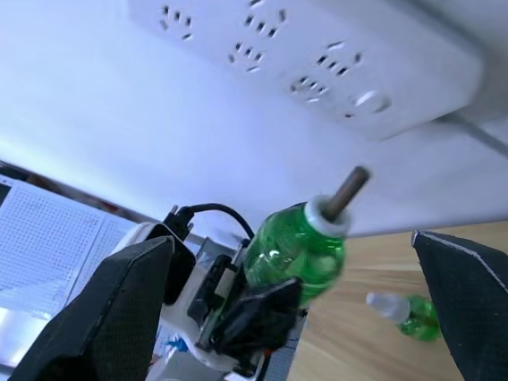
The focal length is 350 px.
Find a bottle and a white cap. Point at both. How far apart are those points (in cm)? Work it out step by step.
Bottle: pixel (412, 312), depth ~ 33.4 cm
White cap: pixel (393, 307), depth ~ 32.8 cm
Gap in the image plane ~ 2.3 cm
Depth gap = 33.4 - 32.8 = 0.6 cm
Distance = sqrt(gap in the image plane**2 + depth gap**2) = sqrt(2.3**2 + 0.6**2) = 2.4 cm
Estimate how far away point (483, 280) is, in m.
0.072
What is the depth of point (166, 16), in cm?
18.8
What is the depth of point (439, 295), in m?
0.091
